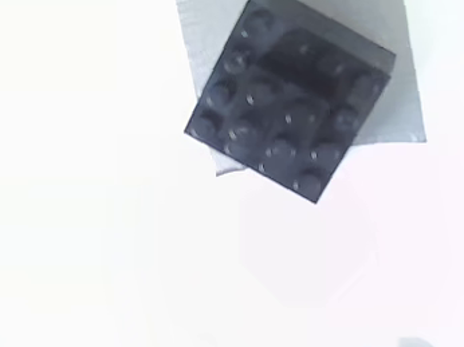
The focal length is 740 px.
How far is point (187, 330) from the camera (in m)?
0.20
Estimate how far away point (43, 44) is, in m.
0.17
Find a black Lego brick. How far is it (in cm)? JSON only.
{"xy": [298, 81], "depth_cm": 14.3}
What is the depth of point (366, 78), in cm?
14.2
